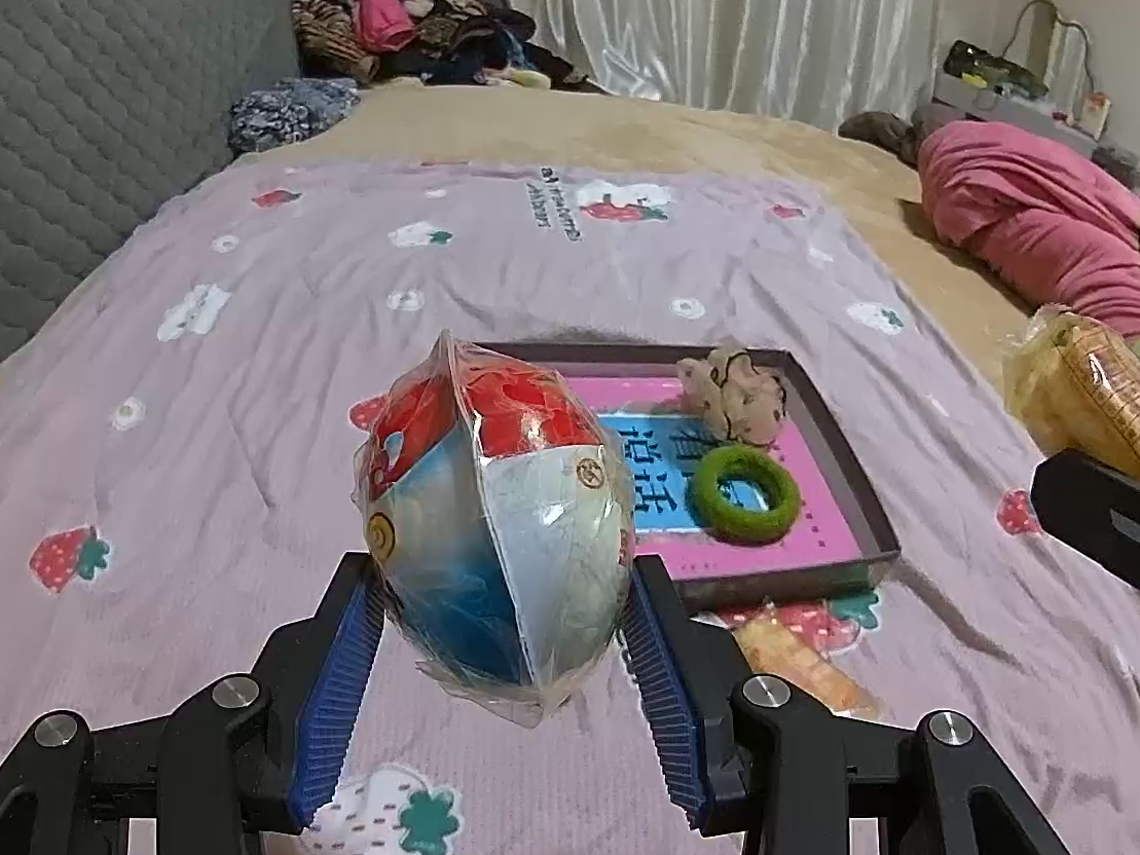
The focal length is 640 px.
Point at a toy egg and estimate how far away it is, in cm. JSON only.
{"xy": [492, 496], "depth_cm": 9.9}
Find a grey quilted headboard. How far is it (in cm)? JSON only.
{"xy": [30, 93], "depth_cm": 54.3}
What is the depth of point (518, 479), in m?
0.10
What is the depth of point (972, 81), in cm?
207.6
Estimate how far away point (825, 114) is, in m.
2.49
